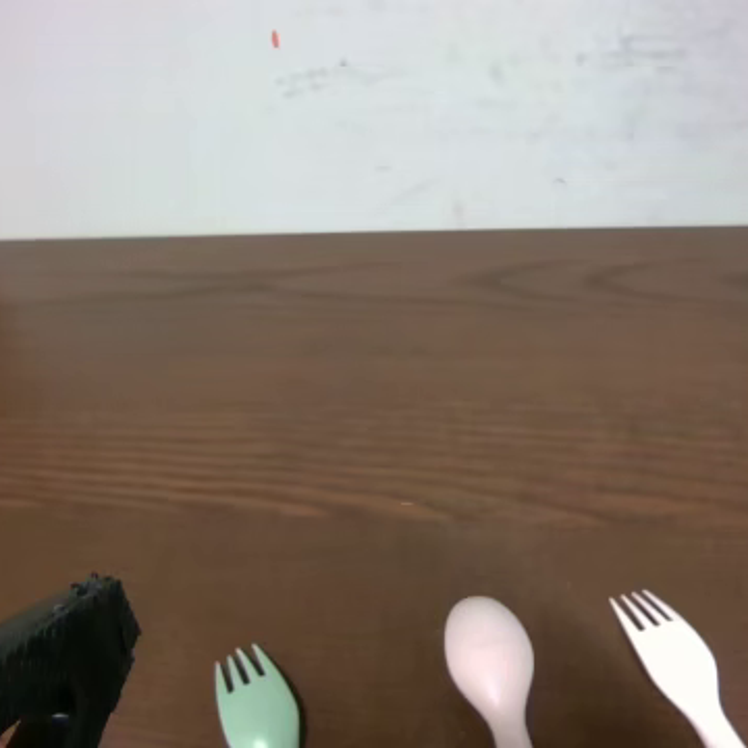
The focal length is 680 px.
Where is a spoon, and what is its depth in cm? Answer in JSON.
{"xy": [487, 645], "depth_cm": 26.0}
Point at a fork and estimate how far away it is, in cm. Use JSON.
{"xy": [676, 657], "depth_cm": 25.4}
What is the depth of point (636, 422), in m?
0.378
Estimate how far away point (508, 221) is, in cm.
59.8
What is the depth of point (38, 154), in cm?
60.6
